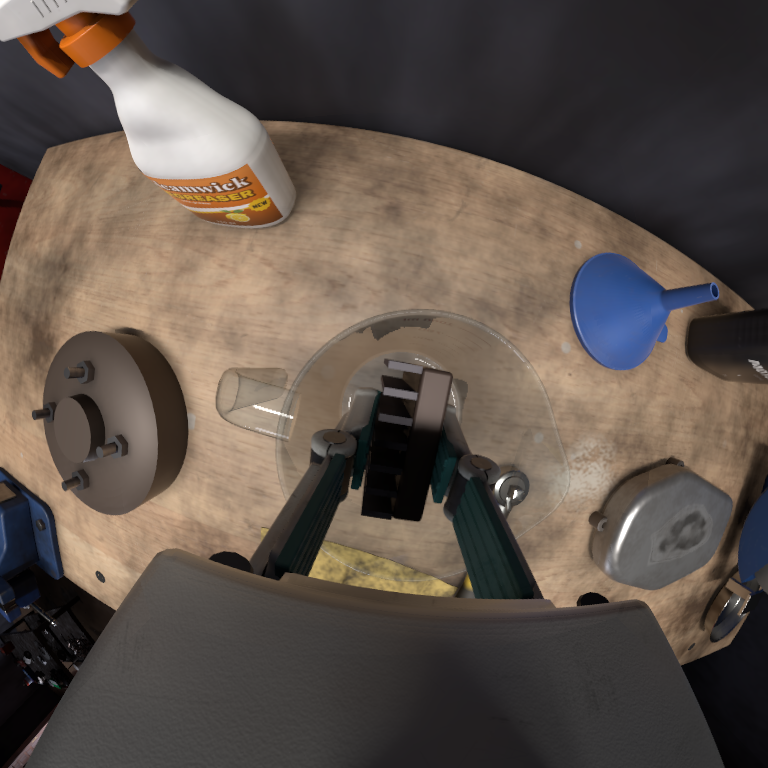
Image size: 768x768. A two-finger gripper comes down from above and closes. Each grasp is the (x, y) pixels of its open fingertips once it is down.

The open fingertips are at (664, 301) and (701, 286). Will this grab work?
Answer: Yes

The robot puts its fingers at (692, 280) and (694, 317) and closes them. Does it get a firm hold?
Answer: Yes

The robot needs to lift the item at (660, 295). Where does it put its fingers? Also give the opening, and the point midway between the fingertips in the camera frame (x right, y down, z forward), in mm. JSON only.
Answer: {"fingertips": [[668, 272], [683, 326]], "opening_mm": 41, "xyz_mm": [213, -61, 182]}

